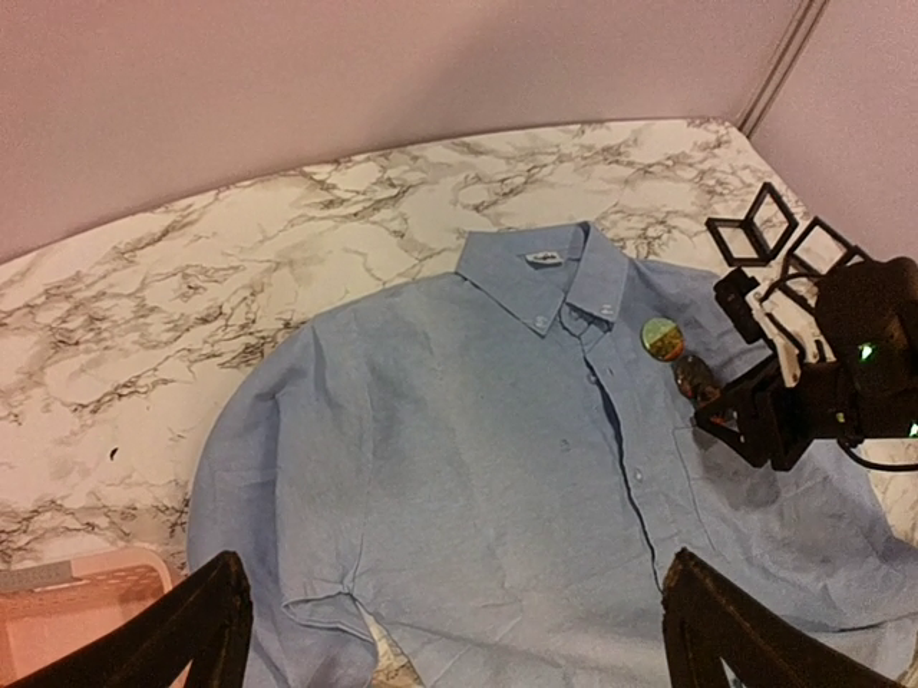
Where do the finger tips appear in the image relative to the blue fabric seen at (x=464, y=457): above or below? Below.
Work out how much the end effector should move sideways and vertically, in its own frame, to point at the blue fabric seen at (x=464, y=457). 0.6 centimetres to the right, 13.6 centimetres down.
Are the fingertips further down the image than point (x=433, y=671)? No.
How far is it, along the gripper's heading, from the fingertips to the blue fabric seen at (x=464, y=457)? ~21.3 centimetres.
